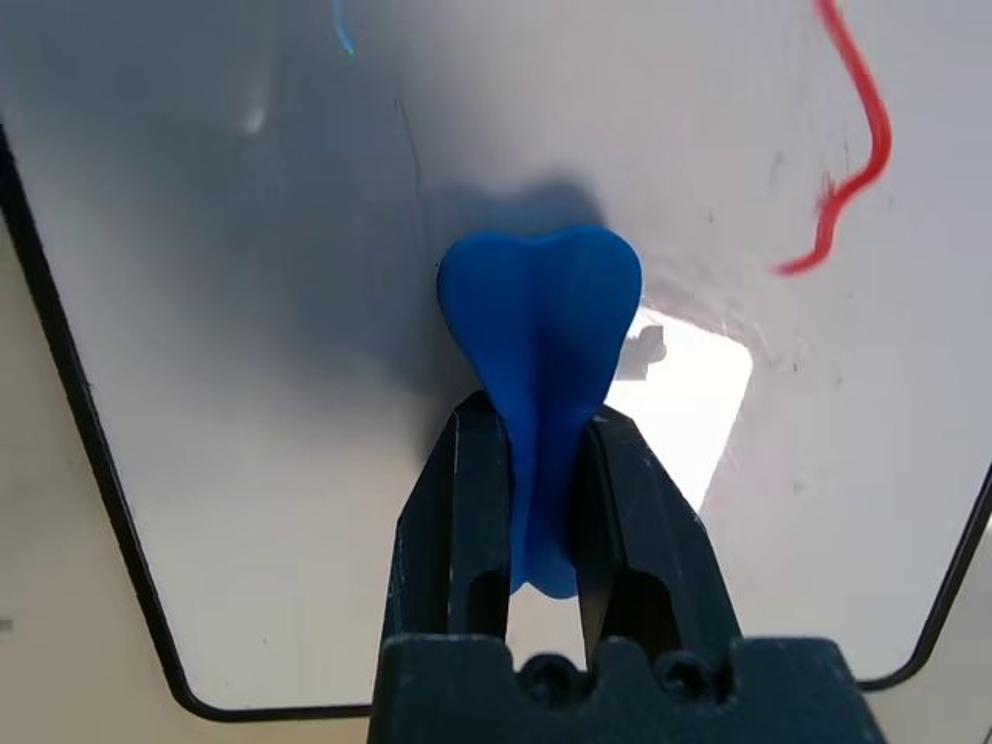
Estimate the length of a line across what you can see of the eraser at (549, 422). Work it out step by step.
True span ≈ 6.9 cm
Opposite edges: (537, 235), (561, 597)
Apparent span = √((561 - 537)² + (597 - 235)²) = 363 px
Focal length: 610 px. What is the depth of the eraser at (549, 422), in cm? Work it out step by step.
Depth = focal length · true span / apparent span = 610 · 6.9 / 363 = 11.6 cm
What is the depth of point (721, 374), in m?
0.134
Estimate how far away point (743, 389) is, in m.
0.136
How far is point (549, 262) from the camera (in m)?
0.103
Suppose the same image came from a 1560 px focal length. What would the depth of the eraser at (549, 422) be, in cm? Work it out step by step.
Depth = focal length · true span / apparent span = 1560 · 6.9 / 363 = 29.7 cm
